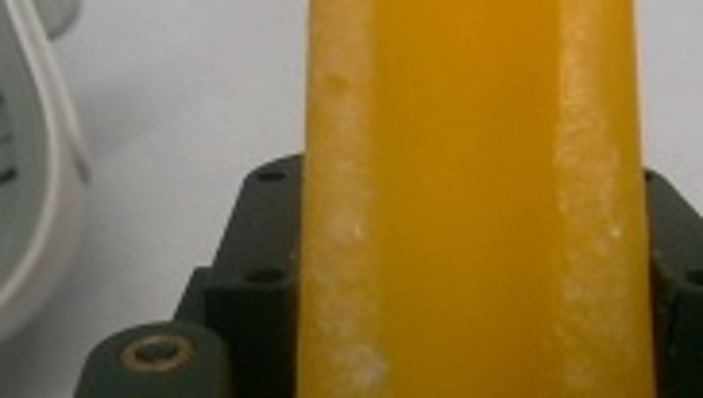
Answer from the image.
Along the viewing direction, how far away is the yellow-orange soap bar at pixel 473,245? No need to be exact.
76 mm.
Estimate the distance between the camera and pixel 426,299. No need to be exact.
75 mm.
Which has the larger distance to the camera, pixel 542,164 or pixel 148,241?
Pixel 148,241.
